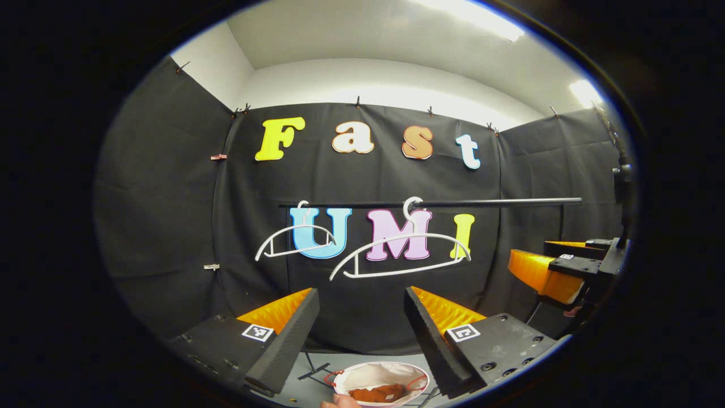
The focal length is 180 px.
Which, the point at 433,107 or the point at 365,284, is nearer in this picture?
the point at 365,284

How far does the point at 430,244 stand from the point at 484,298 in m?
0.727

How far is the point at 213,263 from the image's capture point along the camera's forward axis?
0.762 metres

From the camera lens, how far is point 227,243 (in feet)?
2.752

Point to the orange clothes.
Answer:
[378,391]

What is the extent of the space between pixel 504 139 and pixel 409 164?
930 mm

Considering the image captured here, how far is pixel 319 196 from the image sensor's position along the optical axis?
0.967 metres

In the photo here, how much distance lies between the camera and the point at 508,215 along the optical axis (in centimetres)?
96.3

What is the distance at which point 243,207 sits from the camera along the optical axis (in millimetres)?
889

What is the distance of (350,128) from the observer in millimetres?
1016

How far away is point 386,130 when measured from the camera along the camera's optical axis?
1034mm

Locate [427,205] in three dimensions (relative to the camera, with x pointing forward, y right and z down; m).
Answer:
(0.400, 0.151, -0.005)

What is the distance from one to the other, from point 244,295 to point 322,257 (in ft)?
2.034

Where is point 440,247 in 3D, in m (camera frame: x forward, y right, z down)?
(0.940, 0.449, 0.259)

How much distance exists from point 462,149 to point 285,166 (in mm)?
1153

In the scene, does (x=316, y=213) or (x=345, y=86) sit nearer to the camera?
(x=316, y=213)

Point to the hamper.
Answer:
(362, 374)

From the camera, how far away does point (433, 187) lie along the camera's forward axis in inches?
40.23
